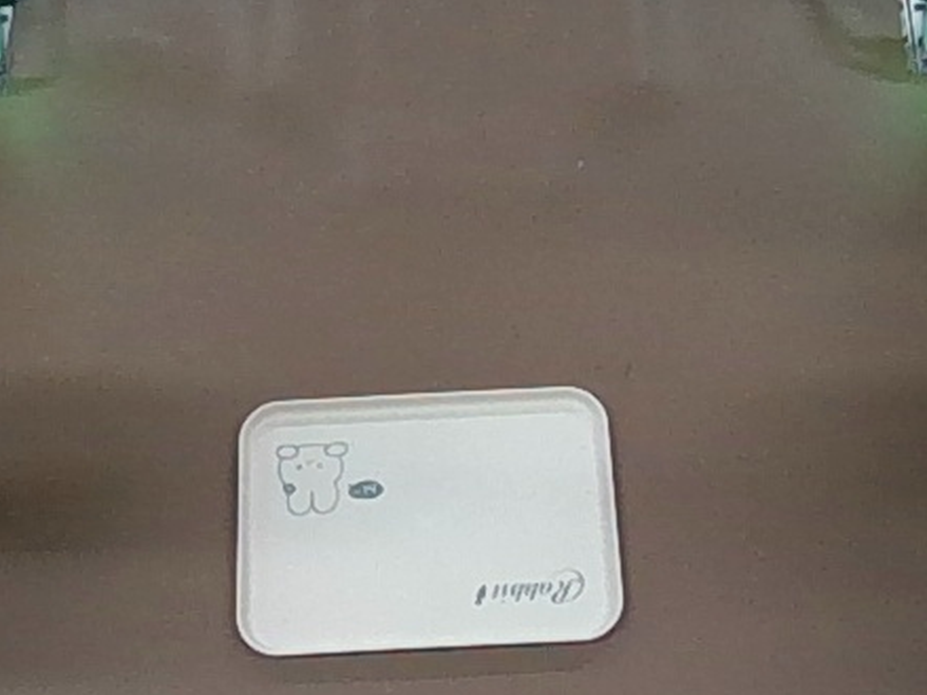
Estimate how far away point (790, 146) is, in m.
1.259
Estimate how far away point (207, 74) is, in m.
1.295
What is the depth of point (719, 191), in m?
1.243
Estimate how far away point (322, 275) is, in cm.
122.2
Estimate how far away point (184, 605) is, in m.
1.118
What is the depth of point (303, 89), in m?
1.275
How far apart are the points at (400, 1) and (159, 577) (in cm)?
59.9
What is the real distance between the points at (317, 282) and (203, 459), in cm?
19.2
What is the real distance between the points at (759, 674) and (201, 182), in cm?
65.5
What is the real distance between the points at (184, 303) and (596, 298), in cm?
35.9
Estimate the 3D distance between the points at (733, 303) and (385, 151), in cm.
34.0
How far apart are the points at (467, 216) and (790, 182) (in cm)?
29.2
